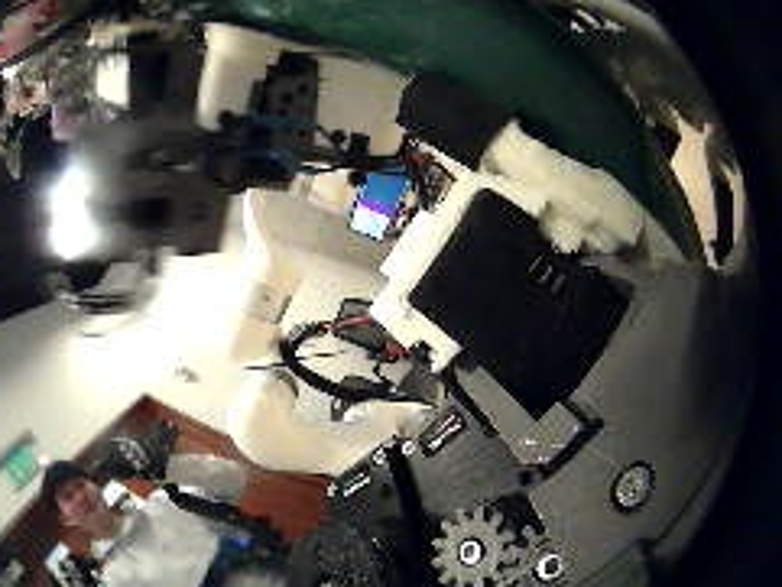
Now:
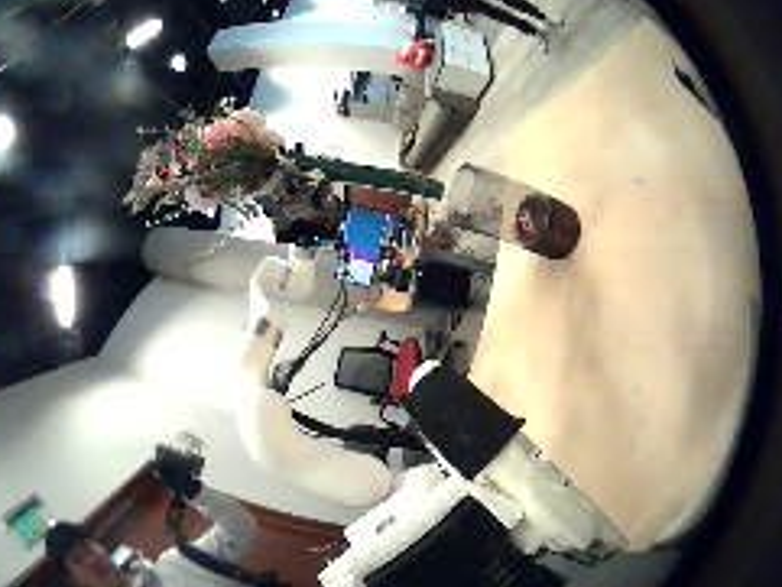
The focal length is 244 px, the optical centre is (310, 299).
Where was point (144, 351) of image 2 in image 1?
[144, 285]
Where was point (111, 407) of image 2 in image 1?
[108, 340]
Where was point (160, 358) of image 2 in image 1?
[160, 292]
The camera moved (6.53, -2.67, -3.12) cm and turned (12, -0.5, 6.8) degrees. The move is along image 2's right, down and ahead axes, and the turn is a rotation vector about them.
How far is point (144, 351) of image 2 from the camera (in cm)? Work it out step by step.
In image 1: (144, 285)
Lens distortion: too large to triangulate
Depth: about 217.2 cm
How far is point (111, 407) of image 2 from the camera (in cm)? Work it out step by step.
In image 1: (108, 340)
Lens distortion: too large to triangulate
Depth: about 159.6 cm
